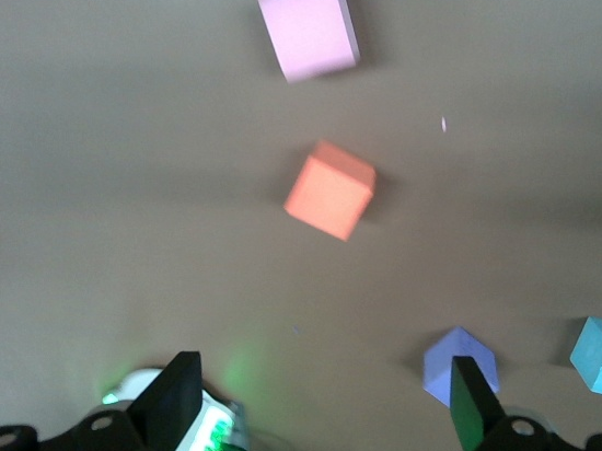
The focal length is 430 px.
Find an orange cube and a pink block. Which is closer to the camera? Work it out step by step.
Orange cube: at (330, 197), depth: about 38.9 cm
Pink block: at (304, 9), depth: about 32.3 cm
Comparison: 32.3 < 38.9
Answer: pink block
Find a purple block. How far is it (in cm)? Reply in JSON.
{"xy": [458, 343], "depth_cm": 48.9}
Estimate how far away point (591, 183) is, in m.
0.423
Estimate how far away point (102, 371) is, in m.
0.603
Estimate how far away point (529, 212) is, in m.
0.442
